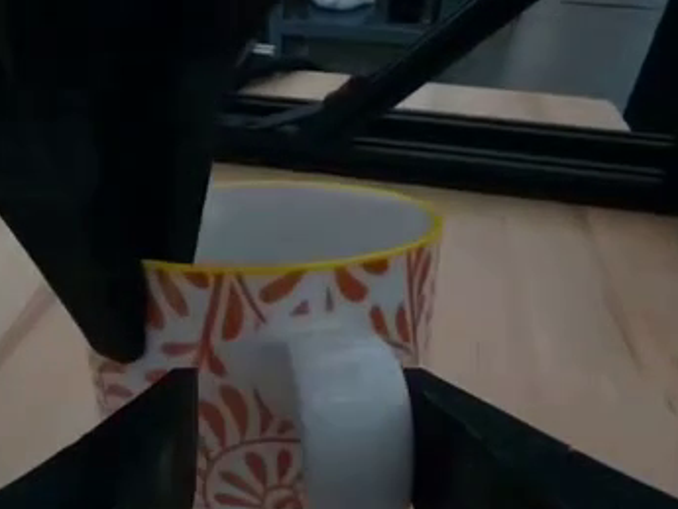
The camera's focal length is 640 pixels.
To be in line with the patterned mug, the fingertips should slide 0.2 cm left.
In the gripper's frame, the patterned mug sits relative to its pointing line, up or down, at 1.5 cm up.
